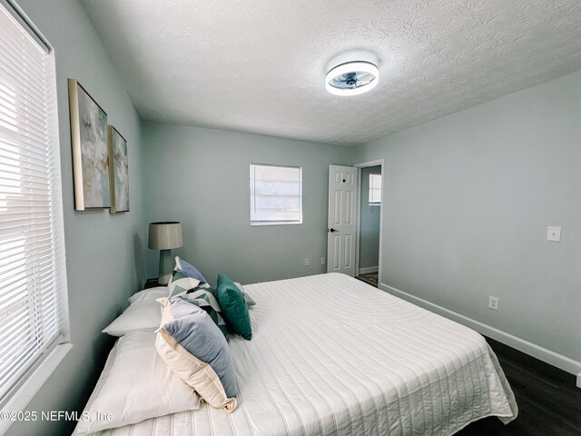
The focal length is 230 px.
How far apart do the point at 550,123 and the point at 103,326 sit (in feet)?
12.5

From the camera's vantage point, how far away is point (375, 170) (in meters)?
4.92

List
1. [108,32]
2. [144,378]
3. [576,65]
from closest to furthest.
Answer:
[144,378] → [108,32] → [576,65]

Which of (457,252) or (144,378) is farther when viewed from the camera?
(457,252)

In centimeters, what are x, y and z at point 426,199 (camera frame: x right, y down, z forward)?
(183, -25, 312)

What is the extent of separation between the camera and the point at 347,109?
262 cm

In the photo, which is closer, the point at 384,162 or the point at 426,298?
the point at 426,298

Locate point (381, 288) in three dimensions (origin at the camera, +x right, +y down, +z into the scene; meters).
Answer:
(1.48, 1.14, 3.77)

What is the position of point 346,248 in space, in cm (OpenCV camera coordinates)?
(105, 57, 439)

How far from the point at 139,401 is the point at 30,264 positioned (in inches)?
24.8

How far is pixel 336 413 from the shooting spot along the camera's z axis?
0.98 metres

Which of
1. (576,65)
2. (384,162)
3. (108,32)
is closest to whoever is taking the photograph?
(108,32)

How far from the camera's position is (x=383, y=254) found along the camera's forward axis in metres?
3.78

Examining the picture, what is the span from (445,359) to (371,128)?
2912mm

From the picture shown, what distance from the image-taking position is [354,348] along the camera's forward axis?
1385mm

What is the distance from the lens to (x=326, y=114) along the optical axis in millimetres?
2787

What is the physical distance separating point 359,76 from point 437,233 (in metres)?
2.20

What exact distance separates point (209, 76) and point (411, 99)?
77.9 inches

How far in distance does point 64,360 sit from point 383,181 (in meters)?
3.88

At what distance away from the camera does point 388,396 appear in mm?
1084

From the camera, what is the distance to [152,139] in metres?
3.06

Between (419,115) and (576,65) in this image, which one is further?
(419,115)

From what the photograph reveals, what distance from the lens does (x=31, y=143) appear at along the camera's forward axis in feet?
2.72
